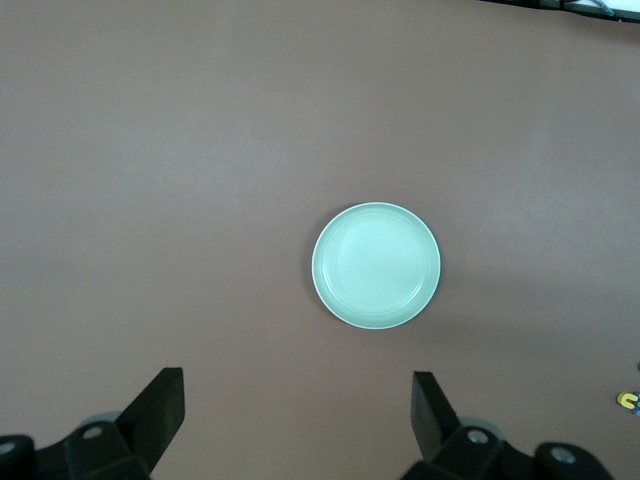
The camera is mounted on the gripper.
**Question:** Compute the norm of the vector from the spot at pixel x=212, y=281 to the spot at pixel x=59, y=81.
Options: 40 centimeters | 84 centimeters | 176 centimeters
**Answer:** 40 centimeters

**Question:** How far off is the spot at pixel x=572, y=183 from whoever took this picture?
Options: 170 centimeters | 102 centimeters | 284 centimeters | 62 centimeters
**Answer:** 62 centimeters

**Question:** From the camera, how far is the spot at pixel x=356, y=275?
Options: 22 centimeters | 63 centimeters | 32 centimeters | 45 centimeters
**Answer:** 63 centimeters

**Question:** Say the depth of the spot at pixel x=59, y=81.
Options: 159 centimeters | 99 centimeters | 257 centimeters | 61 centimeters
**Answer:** 61 centimeters

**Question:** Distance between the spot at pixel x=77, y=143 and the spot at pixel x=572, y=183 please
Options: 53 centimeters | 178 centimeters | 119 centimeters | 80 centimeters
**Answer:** 80 centimeters

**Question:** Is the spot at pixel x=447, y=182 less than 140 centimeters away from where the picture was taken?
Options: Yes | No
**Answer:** Yes

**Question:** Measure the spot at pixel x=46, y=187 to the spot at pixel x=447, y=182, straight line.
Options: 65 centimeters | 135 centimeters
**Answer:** 65 centimeters

